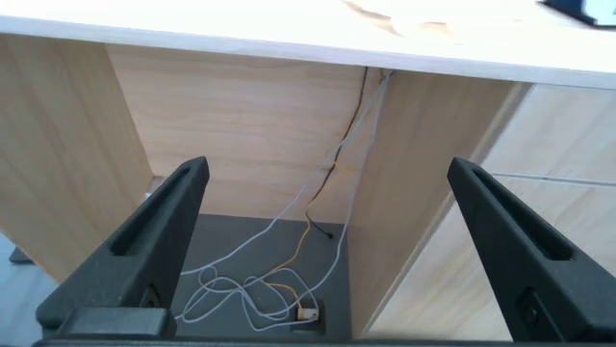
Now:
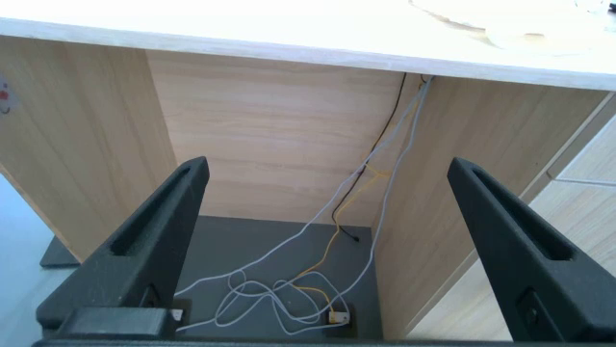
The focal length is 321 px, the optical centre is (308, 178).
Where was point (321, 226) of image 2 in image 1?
[292, 223]
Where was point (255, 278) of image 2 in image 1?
[226, 274]
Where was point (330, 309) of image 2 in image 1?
[298, 306]
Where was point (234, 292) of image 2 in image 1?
[204, 288]
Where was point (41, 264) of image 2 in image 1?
[11, 260]
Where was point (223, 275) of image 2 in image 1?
[193, 270]
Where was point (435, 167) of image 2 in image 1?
[392, 162]
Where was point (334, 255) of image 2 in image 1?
[307, 252]
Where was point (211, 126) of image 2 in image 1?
[177, 122]
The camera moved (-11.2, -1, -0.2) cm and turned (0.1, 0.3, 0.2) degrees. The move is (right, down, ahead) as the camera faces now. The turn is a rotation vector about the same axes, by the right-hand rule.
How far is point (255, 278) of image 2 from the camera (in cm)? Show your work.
Match in image 1: (226, 274)
Lens distortion: small
Corrected for the turn = (226, 274) rotated by (-0.1, -0.3, -0.2) degrees = (225, 275)
Parallax in x = 225 − 255 = -30 px
Pixels from centre = 225 − 308 = -83 px
Depth = (focal length × move right − pixels from centre × move ahead) / parallax = (321 × (-11.2) − (-83) × (-0.2)) / (-30) = (-3595.2 − 16.6) / (-30) = -3611.8 / (-30) = 120.4 cm
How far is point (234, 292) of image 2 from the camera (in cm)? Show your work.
Match in image 1: (204, 288)
Lens distortion: small
Corrected for the turn = (204, 288) rotated by (-0.1, -0.3, -0.2) degrees = (202, 289)
Parallax in x = 202 − 234 = -32 px
Pixels from centre = 202 − 308 = -106 px
Depth = (focal length × move right − pixels from centre × move ahead) / parallax = (321 × (-11.2) − (-106) × (-0.2)) / (-32) = (-3595.2 − 21.2) / (-32) = -3616.4 / (-32) = 113.0 cm
